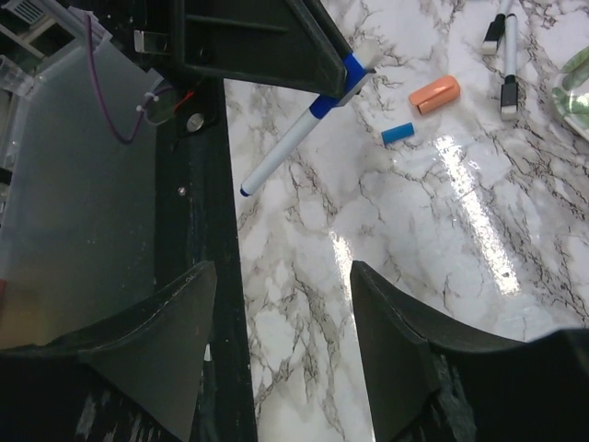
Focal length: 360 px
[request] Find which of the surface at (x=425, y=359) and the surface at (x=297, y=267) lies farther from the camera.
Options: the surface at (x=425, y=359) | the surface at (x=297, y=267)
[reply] the surface at (x=297, y=267)
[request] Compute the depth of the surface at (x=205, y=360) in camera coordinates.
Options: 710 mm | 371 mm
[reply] 371 mm
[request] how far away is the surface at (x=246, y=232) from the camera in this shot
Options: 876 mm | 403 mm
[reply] 403 mm
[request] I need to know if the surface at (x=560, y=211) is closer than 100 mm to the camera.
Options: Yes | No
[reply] No
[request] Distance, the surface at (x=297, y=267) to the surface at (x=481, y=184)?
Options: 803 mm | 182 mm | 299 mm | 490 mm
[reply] 182 mm
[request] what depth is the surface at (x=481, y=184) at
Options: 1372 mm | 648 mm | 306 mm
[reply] 306 mm
